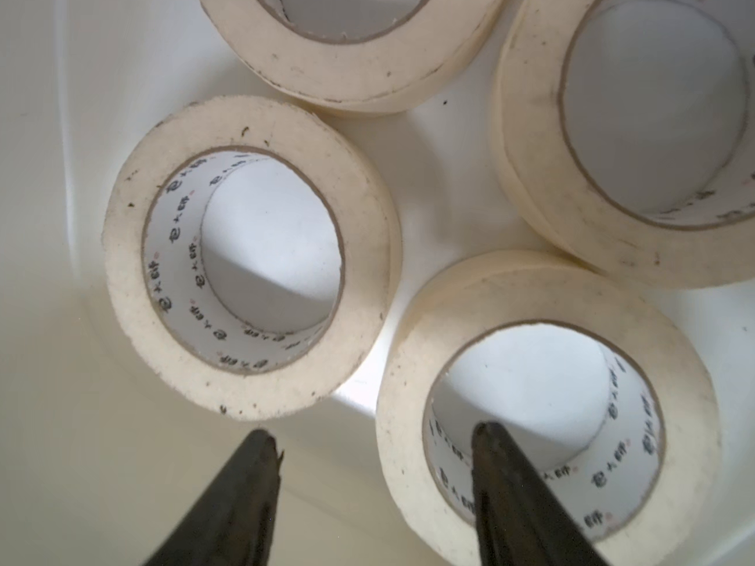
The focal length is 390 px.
Q1. how much do we translate the arm in the plane at right angles to the fingers to target the cream masking-tape roll at (632, 480)
Report lengths in cm.
A1. right by 9.9 and down by 5.4

Q2. How much does the wrist need to advance for the fingertips to be even with the cream masking-tape roll at (632, 480)? Report lengths in cm. Leave out the unit.
A2. 3.0

